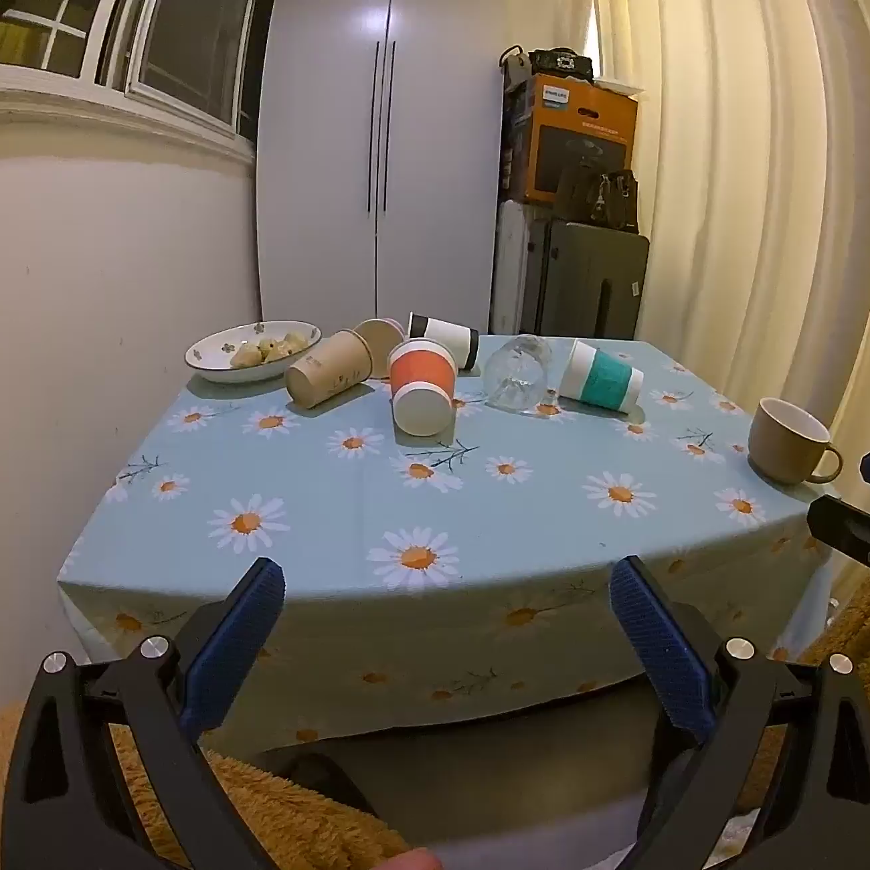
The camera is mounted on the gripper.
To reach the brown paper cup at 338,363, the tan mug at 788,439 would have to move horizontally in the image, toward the left.
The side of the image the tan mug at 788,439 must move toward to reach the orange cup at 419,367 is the left.
